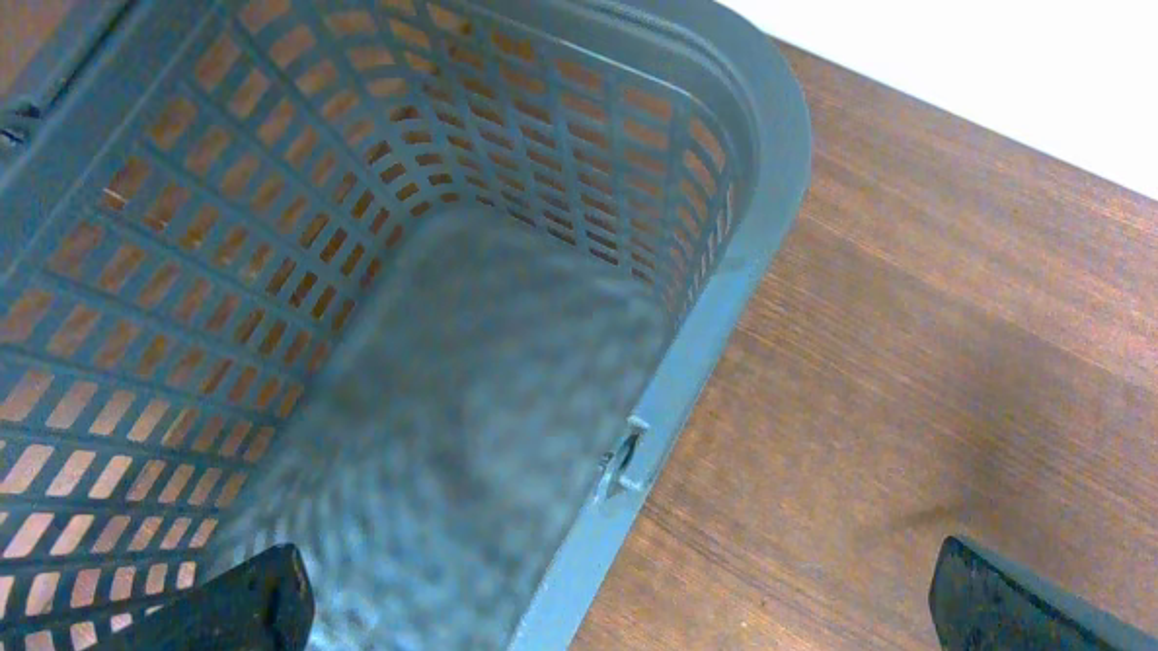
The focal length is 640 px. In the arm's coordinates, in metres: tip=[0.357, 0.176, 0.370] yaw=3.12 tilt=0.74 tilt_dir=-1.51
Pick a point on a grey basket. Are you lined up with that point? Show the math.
Grey basket: pixel (496, 166)
Where the gripper would land if lowered vertically: (665, 542)
Gap right in the image ≈ -0.108 m
Gap up in the image ≈ 0.243 m
Image right, in the arm's axes = (cos(yaw), sin(yaw)) = (cos(3.12), sin(3.12)) = (-1.000, 0.022)
Image up, in the arm's axes = (-sin(yaw), cos(yaw)) = (-0.022, -1.000)
Move = gap right · image right + gap up · image up = -0.108 · (-1.000, 0.022) + 0.243 · (-0.022, -1.000) = (0.103, -0.245) m
New position = tip + move = (0.357, 0.176) + (0.103, -0.245) = (0.460, -0.069) m
Length of the move = √(0.103² + (-0.245)²) = 0.266 m
Lined up (within 0.02 m)? 0.266 ≥ 0.02, so no
